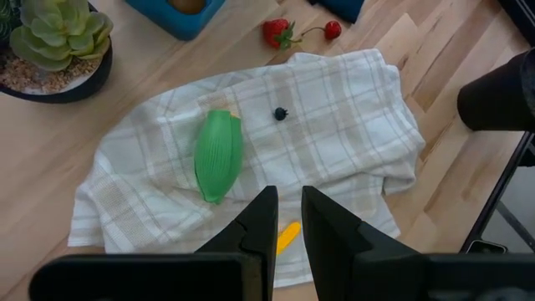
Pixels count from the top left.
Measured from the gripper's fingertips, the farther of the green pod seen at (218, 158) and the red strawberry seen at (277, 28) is the red strawberry.
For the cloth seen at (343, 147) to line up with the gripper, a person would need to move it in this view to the left.
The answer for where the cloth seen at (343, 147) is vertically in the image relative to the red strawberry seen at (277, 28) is down.
